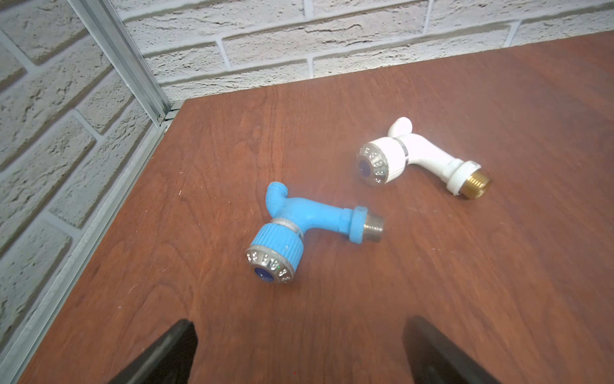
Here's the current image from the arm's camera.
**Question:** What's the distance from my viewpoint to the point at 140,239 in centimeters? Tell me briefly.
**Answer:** Measured from the camera, the point at 140,239 is 21.9 centimeters away.

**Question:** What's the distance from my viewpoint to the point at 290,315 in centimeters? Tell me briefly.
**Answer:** Measured from the camera, the point at 290,315 is 15.3 centimeters away.

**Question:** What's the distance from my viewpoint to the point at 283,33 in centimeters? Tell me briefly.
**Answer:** Measured from the camera, the point at 283,33 is 35.6 centimeters away.

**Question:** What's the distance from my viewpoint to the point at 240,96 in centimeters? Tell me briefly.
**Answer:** Measured from the camera, the point at 240,96 is 36.4 centimeters away.

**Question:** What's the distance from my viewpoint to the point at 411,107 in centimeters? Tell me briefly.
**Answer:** Measured from the camera, the point at 411,107 is 28.3 centimeters away.

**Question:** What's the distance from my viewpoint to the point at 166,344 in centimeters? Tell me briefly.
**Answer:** Measured from the camera, the point at 166,344 is 8.0 centimeters away.

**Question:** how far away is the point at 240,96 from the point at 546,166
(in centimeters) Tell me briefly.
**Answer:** The 3D distance between the point at 546,166 and the point at 240,96 comes to 37.9 centimeters.

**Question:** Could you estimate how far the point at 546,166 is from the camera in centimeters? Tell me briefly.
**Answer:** The z-distance from the camera to the point at 546,166 is 20.0 centimeters.

